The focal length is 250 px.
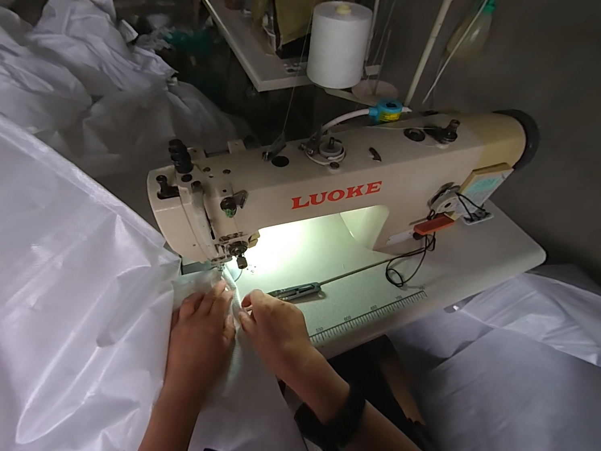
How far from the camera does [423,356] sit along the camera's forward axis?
2.074ft

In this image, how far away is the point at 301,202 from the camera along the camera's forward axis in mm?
319

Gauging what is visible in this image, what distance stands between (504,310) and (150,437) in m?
0.707

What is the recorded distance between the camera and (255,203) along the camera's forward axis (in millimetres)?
296

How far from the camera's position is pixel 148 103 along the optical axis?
3.160 feet

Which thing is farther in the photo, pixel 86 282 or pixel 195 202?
pixel 86 282

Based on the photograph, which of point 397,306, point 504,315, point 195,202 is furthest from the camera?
point 504,315

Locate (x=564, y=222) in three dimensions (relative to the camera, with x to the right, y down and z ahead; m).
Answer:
(0.774, -0.008, 0.744)

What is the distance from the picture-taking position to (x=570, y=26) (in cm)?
62.4

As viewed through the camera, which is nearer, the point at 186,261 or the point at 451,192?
the point at 451,192

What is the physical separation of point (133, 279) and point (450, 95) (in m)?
0.997

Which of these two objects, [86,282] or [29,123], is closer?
[86,282]

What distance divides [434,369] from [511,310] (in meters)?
0.224

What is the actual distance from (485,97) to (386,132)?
654 mm

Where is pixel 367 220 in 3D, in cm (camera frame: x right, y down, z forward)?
(12.8, -1.0, 47.9)

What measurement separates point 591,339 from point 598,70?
638 millimetres

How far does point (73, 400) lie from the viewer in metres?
0.317

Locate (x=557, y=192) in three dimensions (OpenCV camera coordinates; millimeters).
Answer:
(792, -101, 781)

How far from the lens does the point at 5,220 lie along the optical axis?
0.257 m

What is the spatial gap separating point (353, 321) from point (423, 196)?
9.39 inches

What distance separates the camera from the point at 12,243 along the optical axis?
26.4cm

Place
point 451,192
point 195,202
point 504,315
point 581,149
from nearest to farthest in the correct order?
point 195,202 < point 451,192 < point 504,315 < point 581,149

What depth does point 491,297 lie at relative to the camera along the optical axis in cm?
58.2
